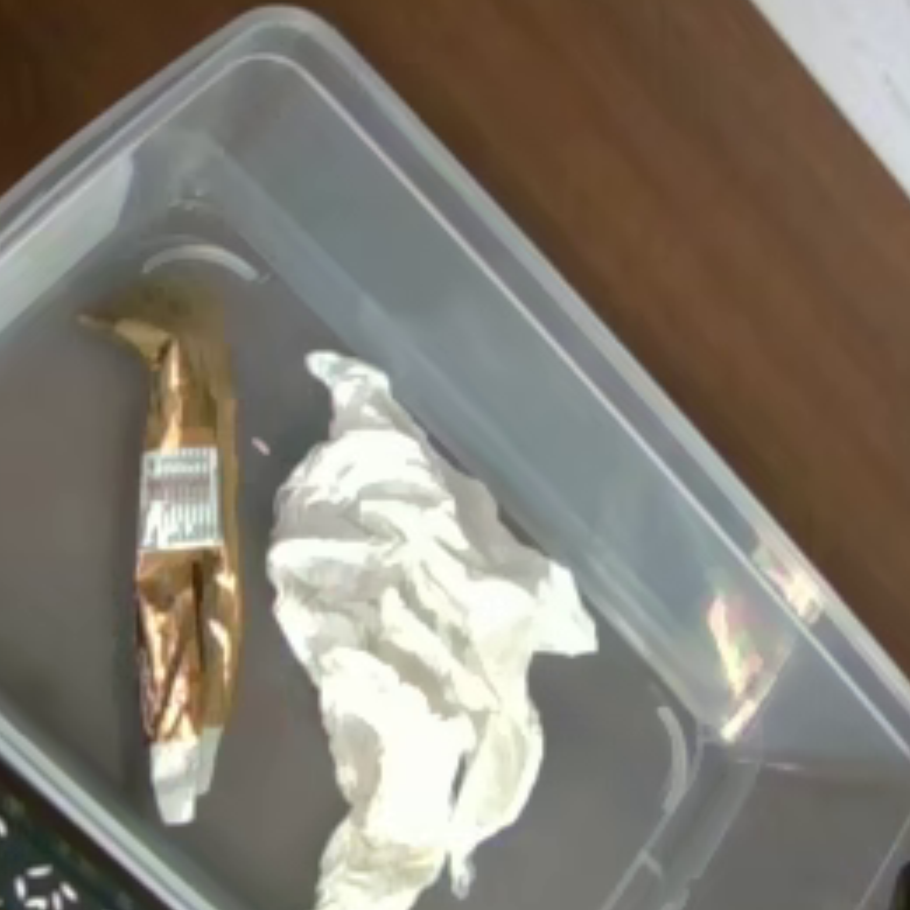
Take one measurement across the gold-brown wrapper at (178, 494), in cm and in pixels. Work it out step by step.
Physical span ≈ 14.5 cm
Endpoints: (153, 299), (214, 761)
Span in pixels = √((214 − 153)² + (761 − 299)²) = 466 px
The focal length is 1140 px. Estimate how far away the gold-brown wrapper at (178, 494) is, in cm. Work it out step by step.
Depth = focal length × physical span ÷ span in pixels = 1140 × 14.5 ÷ 466 = 35.5 cm
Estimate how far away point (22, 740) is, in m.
0.259
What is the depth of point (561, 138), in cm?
44.4
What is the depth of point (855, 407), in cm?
48.4
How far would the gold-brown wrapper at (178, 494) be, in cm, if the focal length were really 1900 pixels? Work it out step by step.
Depth = focal length × physical span ÷ span in pixels = 1900 × 14.5 ÷ 466 = 59.1 cm
